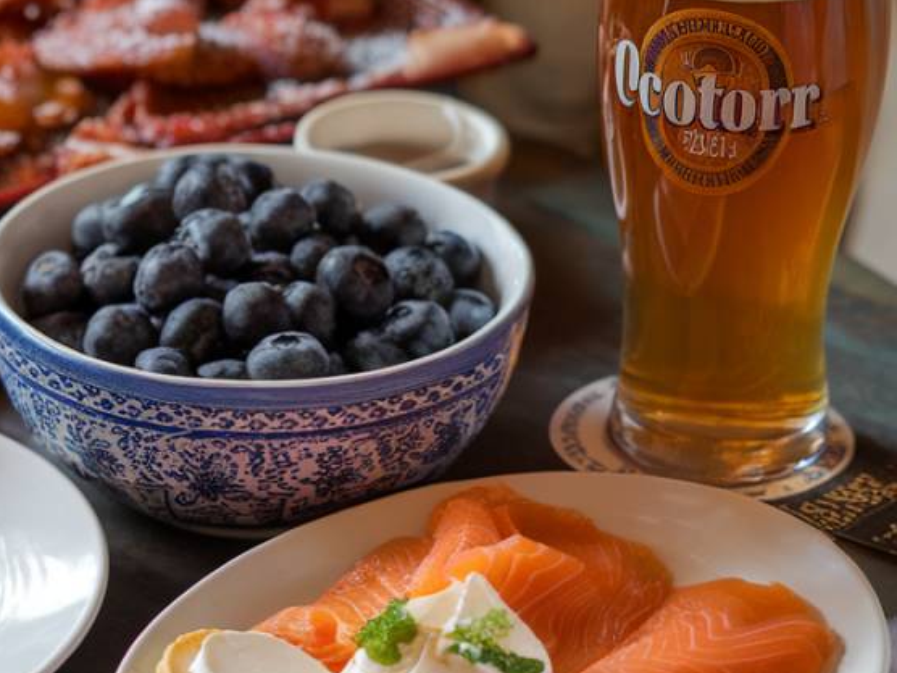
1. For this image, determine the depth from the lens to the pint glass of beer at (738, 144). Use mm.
About 750 mm from the camera.
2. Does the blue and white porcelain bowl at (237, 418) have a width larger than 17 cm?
No
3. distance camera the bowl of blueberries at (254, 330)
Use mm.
I'd say 764 mm.
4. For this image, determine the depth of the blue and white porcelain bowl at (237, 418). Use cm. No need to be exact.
Roughly 74 cm from the viewpoint.
